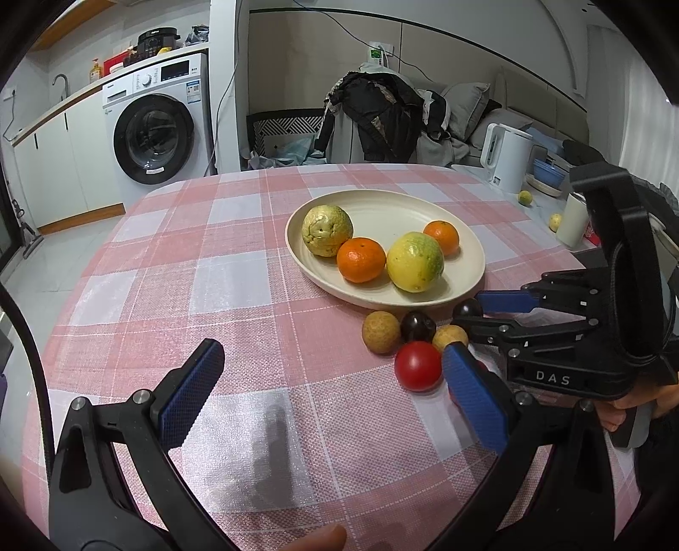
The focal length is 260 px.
Input: Work out which of pixel (x=341, y=96) and pixel (x=261, y=141) is closer to the camera.
Output: pixel (x=341, y=96)
Input: Determine the additional camera distance of pixel (x=331, y=49) over pixel (x=172, y=92). A rough figure will do.
Output: roughly 0.5 m
Input: Given pixel (x=541, y=141) and pixel (x=165, y=166), return the one farther from the camera.
Output: pixel (x=541, y=141)
Input: Distance, pixel (x=471, y=143) to pixel (x=541, y=141)? A rough figure will do.
Output: roughly 1.0 m
Input: Tell me the distance from the viewpoint to pixel (x=471, y=143). A rough figure will do.
Output: roughly 1.5 m
Input: Based on this photo, what's the distance between pixel (x=331, y=49) and pixel (x=341, y=96)? A rough figure will do.
Output: roughly 0.8 m
